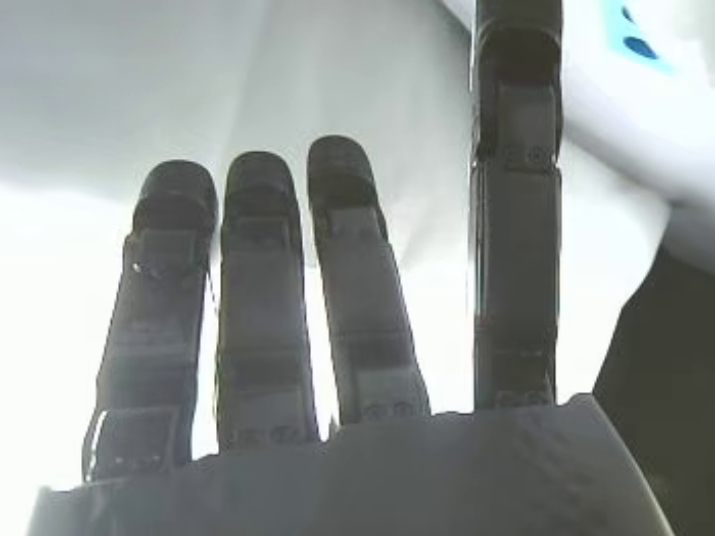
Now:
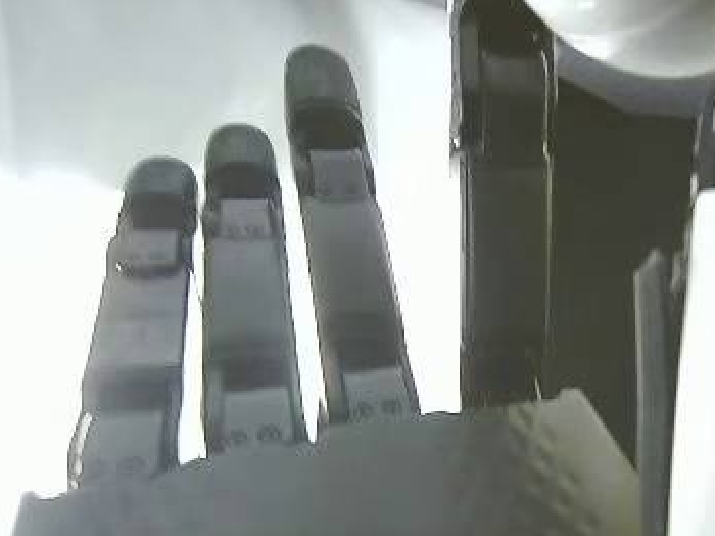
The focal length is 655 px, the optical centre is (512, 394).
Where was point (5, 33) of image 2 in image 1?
[239, 133]
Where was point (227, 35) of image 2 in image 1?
[421, 176]
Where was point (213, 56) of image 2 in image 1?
[402, 191]
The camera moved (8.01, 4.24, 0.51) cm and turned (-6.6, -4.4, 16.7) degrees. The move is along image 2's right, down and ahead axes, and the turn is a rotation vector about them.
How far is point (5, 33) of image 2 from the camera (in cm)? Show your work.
In image 1: (239, 133)
Lens distortion: too large to triangulate
Estimated depth ≈ 23.3 cm
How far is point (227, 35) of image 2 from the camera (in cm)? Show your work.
In image 1: (421, 176)
Lens distortion: too large to triangulate
Estimated depth ≈ 29.9 cm
